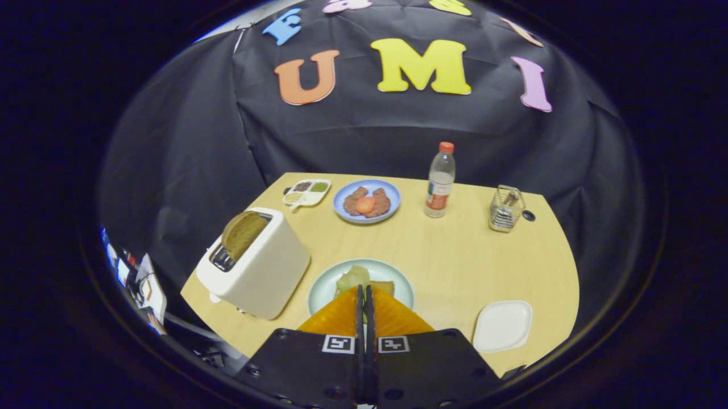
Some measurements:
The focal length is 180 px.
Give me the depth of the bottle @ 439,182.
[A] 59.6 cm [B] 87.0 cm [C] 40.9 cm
C
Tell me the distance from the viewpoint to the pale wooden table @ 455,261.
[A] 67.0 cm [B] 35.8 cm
B
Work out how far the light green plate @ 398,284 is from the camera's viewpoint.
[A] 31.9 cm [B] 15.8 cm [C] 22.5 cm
A
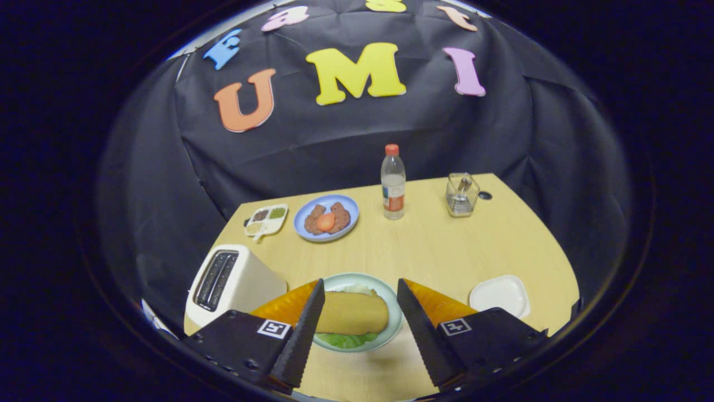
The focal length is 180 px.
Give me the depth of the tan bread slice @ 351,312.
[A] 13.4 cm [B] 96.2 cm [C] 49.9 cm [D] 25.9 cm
D
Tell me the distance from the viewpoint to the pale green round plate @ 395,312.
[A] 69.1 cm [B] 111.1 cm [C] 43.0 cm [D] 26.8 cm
D
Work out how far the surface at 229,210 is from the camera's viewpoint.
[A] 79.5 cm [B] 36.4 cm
A
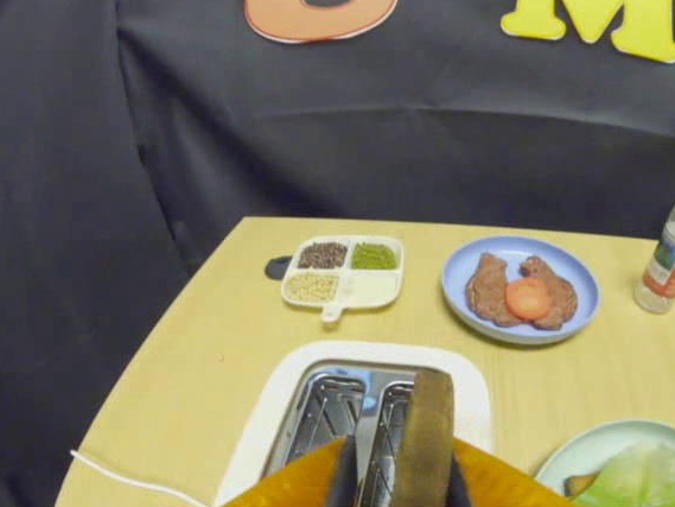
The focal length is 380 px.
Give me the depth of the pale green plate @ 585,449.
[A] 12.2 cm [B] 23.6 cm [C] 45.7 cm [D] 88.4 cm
B
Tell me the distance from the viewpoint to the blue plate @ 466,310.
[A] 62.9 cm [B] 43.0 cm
B
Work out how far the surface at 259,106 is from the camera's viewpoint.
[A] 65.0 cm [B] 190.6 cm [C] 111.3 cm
A
